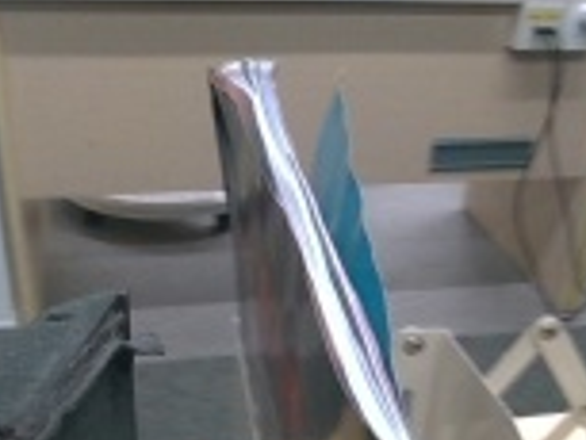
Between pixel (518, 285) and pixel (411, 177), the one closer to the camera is pixel (411, 177).
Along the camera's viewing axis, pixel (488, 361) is 1.71 metres out.
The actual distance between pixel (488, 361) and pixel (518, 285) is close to 0.35 metres.
